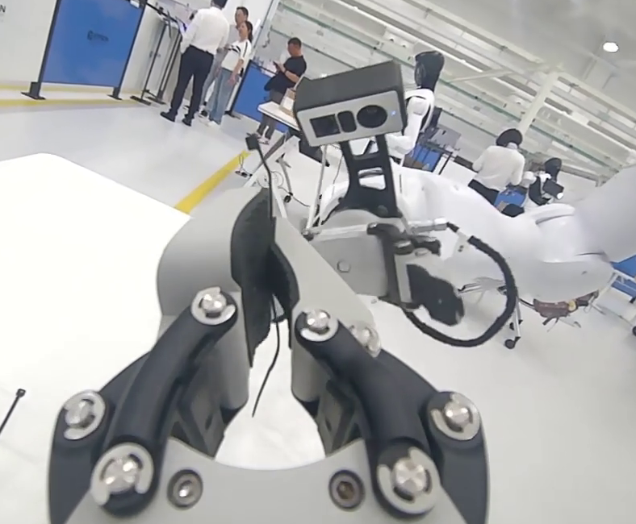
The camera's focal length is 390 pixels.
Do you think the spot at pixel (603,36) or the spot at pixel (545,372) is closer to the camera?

The spot at pixel (545,372), I think.

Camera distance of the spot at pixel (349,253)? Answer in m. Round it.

The depth is 0.2 meters.

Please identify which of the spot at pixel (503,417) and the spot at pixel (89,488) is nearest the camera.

The spot at pixel (89,488) is the nearer one.

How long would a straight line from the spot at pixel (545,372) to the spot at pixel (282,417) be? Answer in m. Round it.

Just about 2.7 meters.

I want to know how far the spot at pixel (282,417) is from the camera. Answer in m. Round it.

Depth: 0.4 meters.

